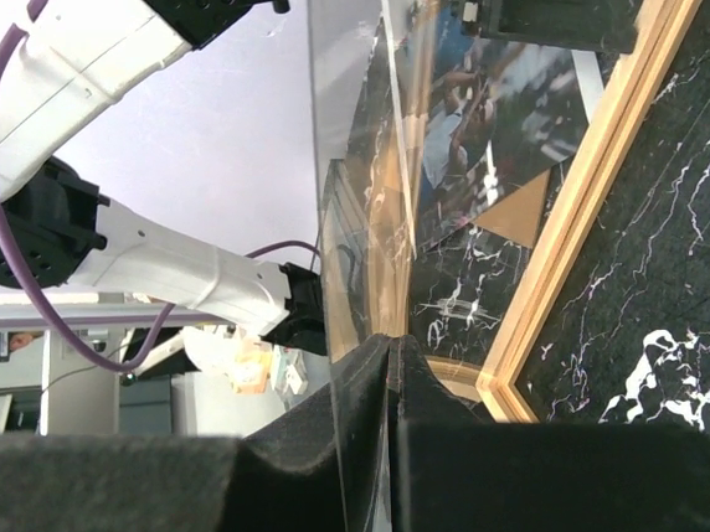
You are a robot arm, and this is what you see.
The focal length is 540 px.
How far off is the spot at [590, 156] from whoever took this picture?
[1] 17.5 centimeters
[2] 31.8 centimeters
2
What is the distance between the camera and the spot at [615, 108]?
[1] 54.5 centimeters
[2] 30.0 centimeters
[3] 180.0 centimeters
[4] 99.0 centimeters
2
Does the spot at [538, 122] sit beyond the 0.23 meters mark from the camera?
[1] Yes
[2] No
1
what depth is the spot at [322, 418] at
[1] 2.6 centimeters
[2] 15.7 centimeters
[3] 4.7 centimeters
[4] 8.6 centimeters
4
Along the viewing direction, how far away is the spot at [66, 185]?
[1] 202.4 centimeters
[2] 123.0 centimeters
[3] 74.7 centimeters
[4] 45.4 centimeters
4
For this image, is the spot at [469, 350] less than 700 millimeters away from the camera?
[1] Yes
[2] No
1
